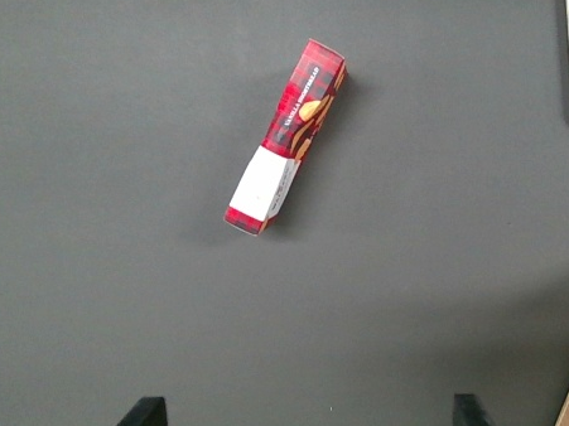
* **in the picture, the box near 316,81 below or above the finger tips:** above
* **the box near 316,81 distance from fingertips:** 40.1 centimeters
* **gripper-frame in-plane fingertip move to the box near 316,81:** 1.3 centimeters to the left, 15.9 centimeters up
